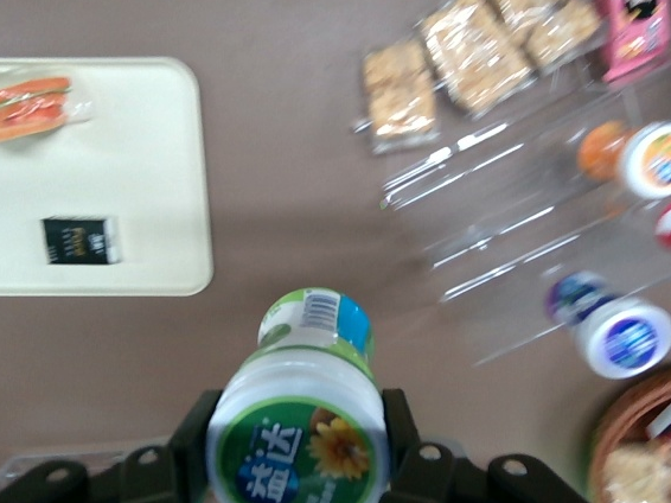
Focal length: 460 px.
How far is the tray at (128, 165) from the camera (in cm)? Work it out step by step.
True size ≈ 27.3 cm
Opposite edges: (81, 58), (81, 295)
Apparent size = 295 - 58 = 237 px
Distance = focal length × true size / apparent size = 460 × 27.3 / 237 = 53.0 cm
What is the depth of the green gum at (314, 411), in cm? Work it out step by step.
True size ≈ 4.8 cm
Opposite edges: (210, 421), (381, 405)
Apparent size = √((381 - 210)² + (421 - 405)²) = 172 px
Distance = focal length × true size / apparent size = 460 × 4.8 / 172 = 12.8 cm
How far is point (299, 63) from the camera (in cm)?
48.7
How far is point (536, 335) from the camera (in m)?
0.58
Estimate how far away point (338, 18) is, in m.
0.47
